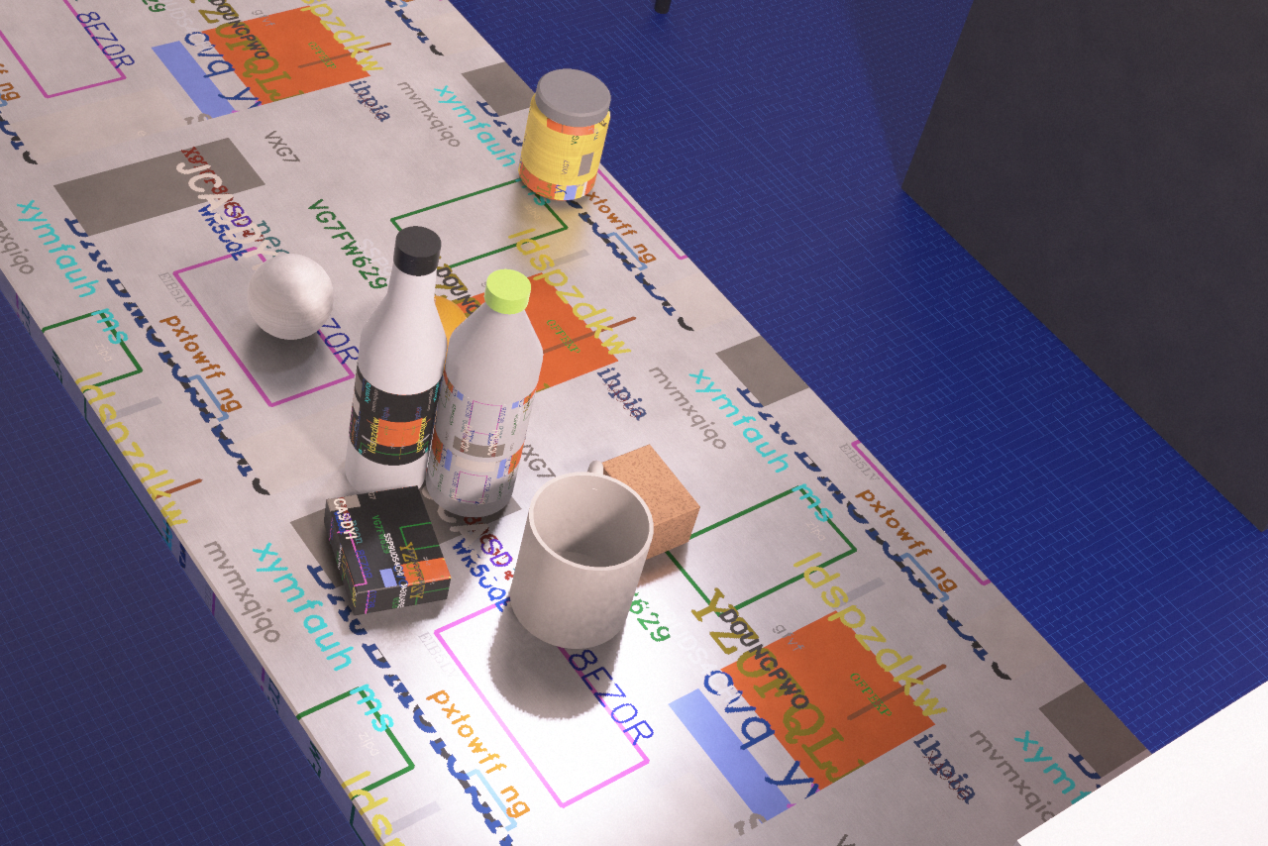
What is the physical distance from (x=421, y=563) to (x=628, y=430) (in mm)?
234

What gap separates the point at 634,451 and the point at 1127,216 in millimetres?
1678

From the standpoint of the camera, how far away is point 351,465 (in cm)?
136.8

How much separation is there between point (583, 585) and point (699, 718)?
128 mm

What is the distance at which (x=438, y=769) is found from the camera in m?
1.234

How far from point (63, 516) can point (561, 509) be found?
1318 millimetres

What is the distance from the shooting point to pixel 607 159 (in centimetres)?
315.7

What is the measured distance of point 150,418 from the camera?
138.6 cm

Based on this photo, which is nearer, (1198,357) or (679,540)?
(679,540)

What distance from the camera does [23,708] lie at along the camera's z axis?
2252 millimetres

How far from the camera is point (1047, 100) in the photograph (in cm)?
291.4

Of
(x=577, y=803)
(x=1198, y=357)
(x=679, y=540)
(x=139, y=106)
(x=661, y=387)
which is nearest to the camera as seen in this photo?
(x=577, y=803)

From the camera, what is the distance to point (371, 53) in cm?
172.7

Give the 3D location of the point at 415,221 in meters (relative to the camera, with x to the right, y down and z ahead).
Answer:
(-0.185, -0.170, 1.586)

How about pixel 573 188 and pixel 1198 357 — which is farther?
pixel 1198 357

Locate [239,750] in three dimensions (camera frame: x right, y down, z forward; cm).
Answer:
(-47.7, 39.6, 227.0)

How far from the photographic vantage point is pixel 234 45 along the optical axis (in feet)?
5.568
